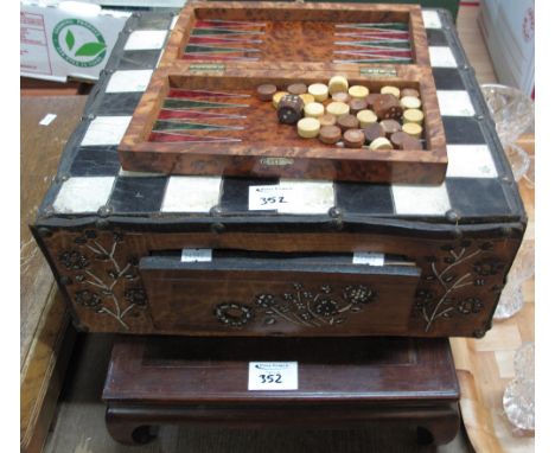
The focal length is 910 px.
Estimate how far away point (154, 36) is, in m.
1.021
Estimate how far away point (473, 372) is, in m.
1.009
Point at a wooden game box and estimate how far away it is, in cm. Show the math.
Position in the image: (281, 242)
Endpoints: (36, 224), (523, 231)
Apparent size = √((523 − 36)² + (231 − 224)²) = 487 px
Actual size ≈ 44.0 cm
Distance = focal length × actual size ÷ apparent size = 910 × 44.0 ÷ 487 = 82.2 cm
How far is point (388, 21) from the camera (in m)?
1.019
